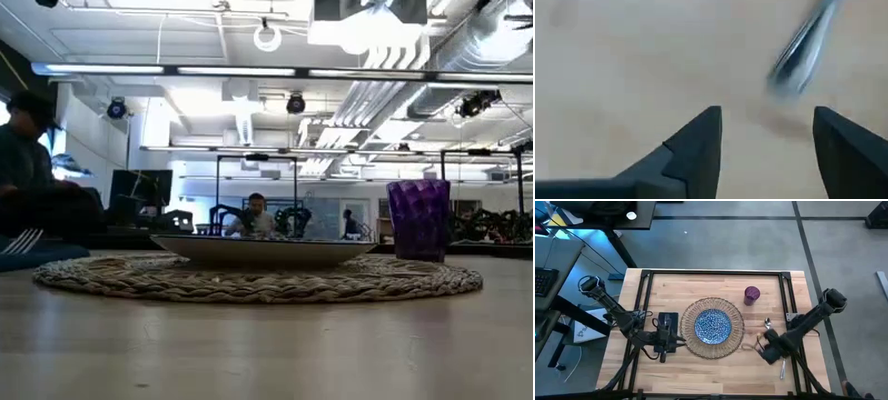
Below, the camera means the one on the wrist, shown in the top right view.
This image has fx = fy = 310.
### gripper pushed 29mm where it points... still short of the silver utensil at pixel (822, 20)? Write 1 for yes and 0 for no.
1

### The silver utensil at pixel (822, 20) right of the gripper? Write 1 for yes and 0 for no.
1

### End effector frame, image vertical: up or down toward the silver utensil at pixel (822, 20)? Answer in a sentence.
The gripper should go up.

